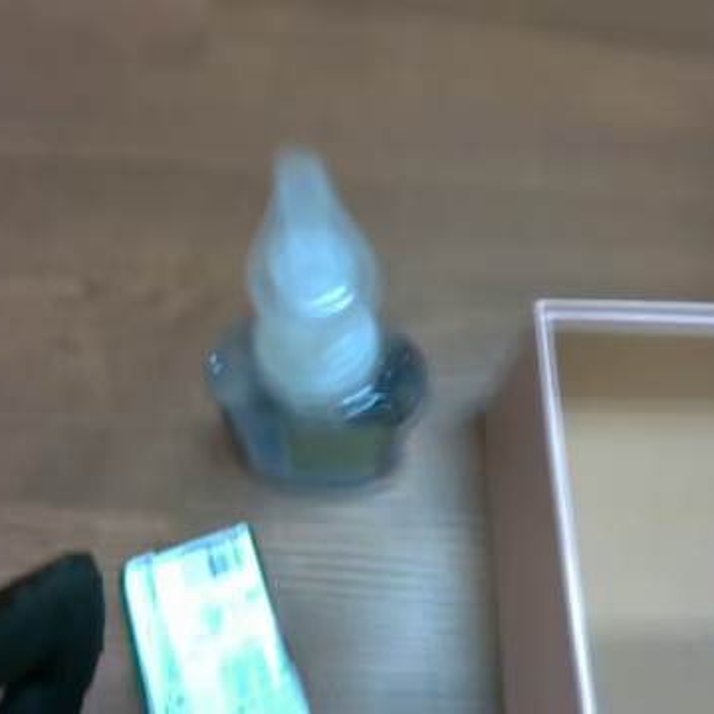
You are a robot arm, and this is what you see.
| shift to point the gripper at the small white-green packet | Left by 82 mm / down by 144 mm. |
| the bottle horizontal offset from tool tip | Left by 35 mm. |
| fingertips to the small white-green packet along approach axis | 102 mm. |
